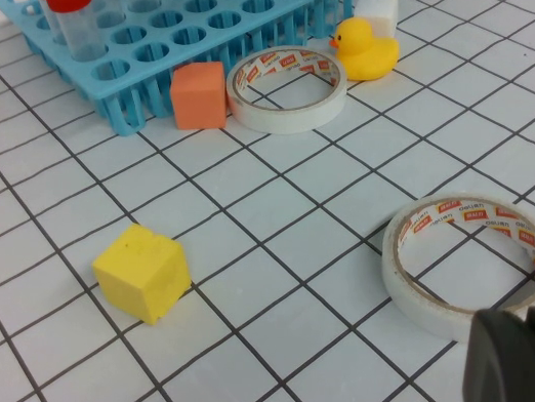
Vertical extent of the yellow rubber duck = 4.0 centimeters
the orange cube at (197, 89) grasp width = 3.8 centimeters
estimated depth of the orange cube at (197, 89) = 43.9 centimeters
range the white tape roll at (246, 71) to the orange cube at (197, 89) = 6.8 centimeters
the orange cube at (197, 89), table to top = 3.6 centimeters
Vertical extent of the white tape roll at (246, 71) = 1.7 centimeters
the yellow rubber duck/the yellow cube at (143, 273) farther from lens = the yellow rubber duck
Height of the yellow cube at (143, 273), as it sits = 3.5 centimeters
